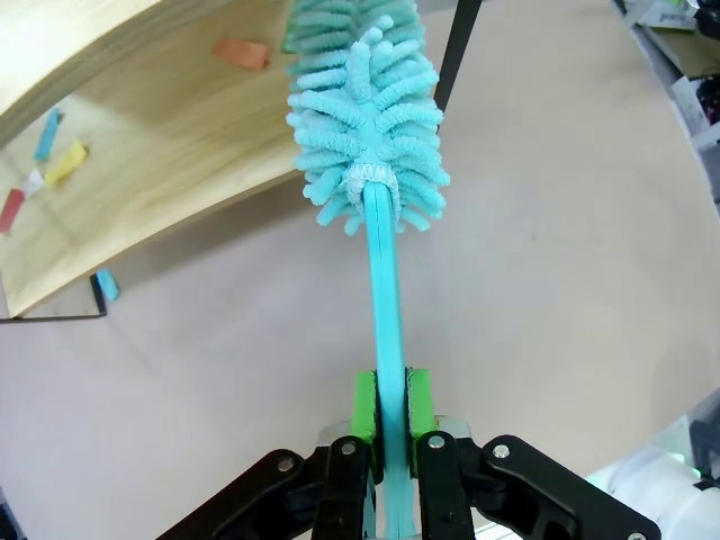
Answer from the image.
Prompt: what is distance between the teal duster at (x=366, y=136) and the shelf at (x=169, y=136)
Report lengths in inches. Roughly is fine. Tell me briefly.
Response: Just about 8 inches.

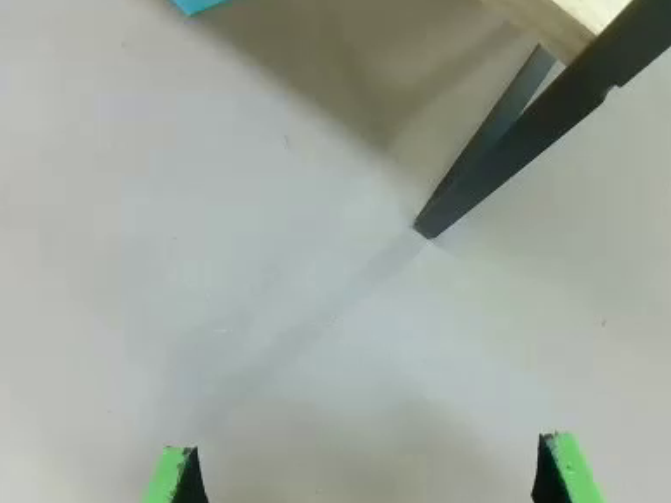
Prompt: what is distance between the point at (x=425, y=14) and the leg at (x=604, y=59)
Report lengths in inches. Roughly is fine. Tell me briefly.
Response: Just about 8 inches.

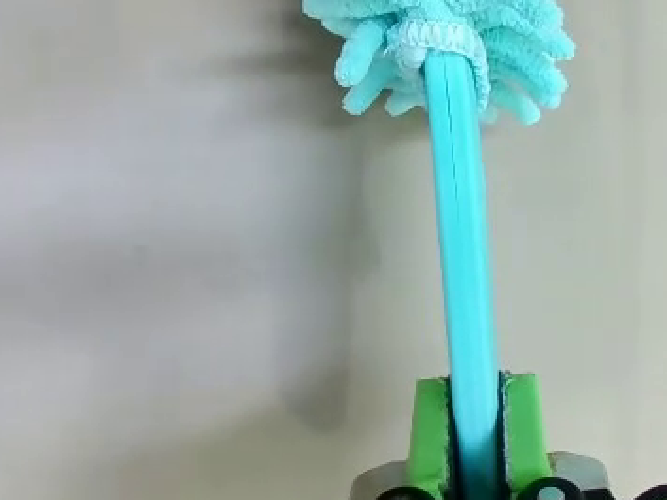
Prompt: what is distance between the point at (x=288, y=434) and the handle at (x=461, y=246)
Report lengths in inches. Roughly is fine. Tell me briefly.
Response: Just about 4 inches.

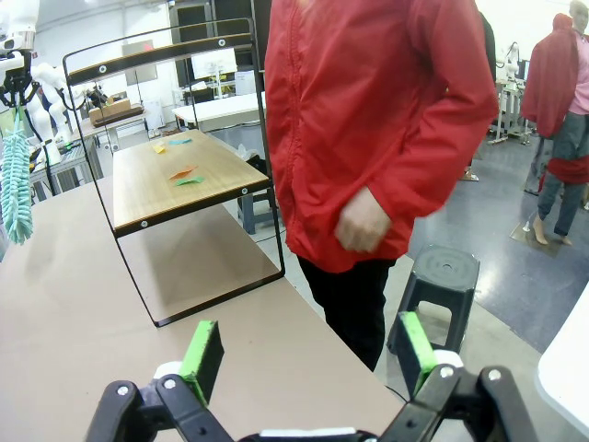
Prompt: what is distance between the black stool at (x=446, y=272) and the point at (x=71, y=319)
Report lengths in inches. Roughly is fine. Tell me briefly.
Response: Just about 46 inches.

